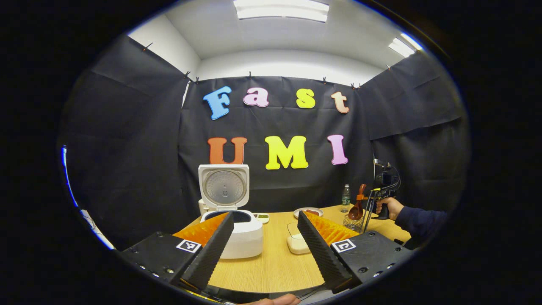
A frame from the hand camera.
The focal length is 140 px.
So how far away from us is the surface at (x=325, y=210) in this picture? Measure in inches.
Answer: 32.5 inches.
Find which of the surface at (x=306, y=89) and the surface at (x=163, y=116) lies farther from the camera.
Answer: The surface at (x=306, y=89).
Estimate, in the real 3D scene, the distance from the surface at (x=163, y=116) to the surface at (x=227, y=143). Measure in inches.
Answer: 22.5 inches.
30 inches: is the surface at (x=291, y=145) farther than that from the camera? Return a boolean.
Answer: True
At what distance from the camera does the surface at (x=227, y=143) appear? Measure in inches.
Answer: 40.0 inches.
